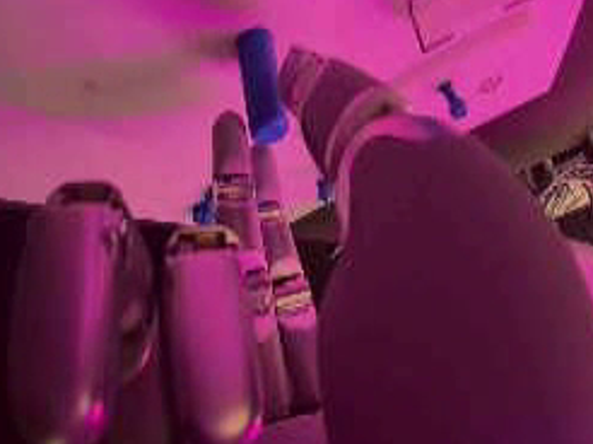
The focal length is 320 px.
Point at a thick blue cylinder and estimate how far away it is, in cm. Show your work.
Position in the image: (268, 124)
Endpoints: (251, 30), (271, 142)
Apparent size = √((271 - 251)² + (142 - 30)²) = 114 px
Physical size ≈ 4.3 cm
Distance = focal length · physical size / apparent size = 320 · 4.3 / 114 = 12.1 cm
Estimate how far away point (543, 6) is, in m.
0.179
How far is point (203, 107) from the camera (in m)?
0.170
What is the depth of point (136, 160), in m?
0.183
